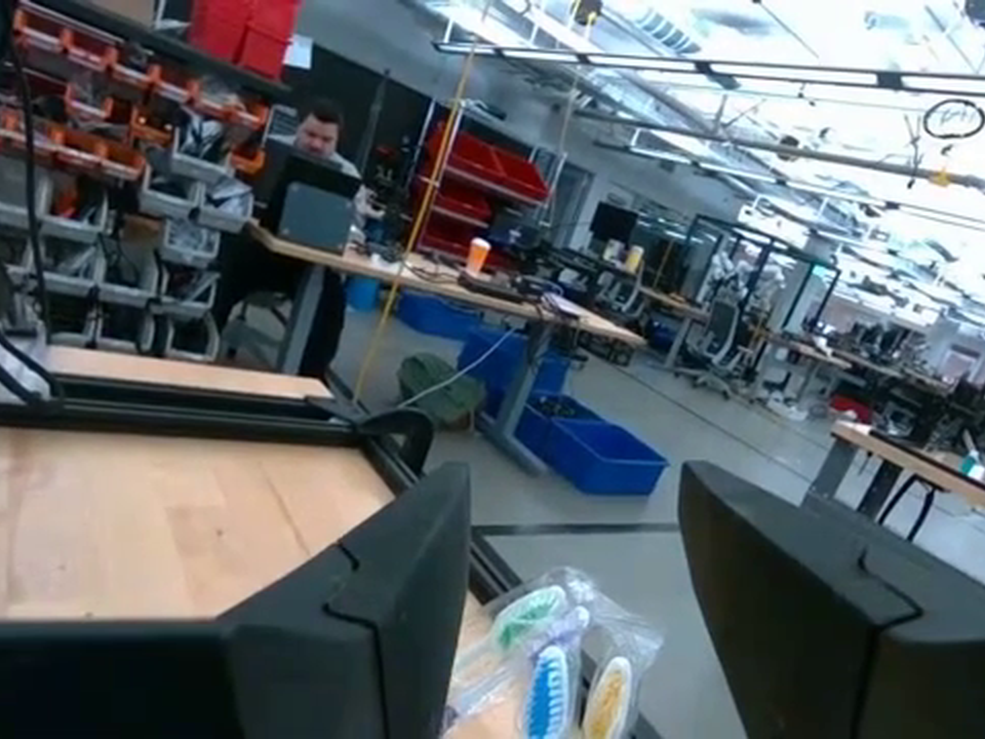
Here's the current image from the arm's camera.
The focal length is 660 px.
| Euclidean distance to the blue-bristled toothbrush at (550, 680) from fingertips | 0.136m. |
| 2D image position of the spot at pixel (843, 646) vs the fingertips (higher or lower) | Lower. |
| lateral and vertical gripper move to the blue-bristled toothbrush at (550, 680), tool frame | Right 0.003m and down 0.116m. |
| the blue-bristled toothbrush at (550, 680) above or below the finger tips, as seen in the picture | Below. |
